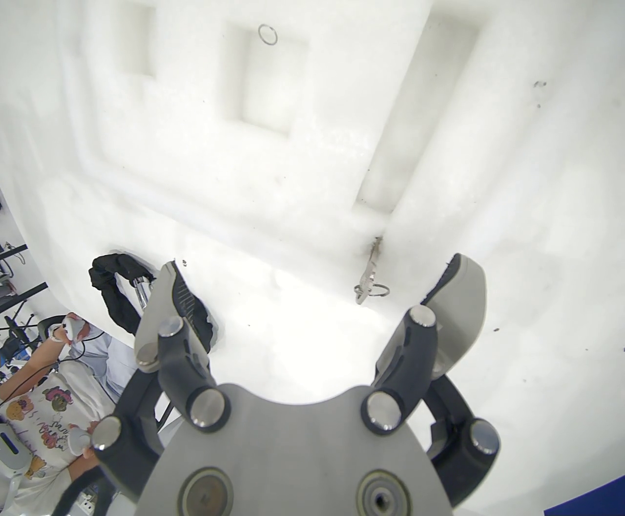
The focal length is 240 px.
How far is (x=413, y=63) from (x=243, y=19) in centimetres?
8.6

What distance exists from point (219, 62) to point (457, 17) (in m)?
0.116

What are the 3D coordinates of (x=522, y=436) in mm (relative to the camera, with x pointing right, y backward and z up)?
(222, -206, -190)

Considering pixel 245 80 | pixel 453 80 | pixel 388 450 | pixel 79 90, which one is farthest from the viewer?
pixel 79 90

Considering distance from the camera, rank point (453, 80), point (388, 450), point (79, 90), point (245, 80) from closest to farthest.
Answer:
point (388, 450), point (453, 80), point (245, 80), point (79, 90)

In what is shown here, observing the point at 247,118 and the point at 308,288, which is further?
the point at 308,288

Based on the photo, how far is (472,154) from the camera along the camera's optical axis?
0.102 m

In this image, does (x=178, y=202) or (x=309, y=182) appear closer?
(x=309, y=182)

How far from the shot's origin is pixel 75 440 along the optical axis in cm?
65.7

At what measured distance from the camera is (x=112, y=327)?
0.456 m

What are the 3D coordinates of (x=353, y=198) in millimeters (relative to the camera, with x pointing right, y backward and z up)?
(28, -133, 29)

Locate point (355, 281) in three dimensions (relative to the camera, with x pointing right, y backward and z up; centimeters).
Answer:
(3.5, -15.6, -2.2)

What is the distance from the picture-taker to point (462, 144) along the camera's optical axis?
0.102m

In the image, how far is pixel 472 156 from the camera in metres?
0.102

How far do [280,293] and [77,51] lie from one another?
0.250 m

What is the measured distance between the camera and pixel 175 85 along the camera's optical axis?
13.8 cm

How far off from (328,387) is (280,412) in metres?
0.263

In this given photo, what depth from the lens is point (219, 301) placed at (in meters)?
0.281

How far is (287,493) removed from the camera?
45 millimetres

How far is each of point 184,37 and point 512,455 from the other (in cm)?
46.6

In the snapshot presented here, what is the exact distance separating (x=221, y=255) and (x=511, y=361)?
27.9cm

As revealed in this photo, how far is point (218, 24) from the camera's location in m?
0.114

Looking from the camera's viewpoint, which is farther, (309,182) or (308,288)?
(308,288)
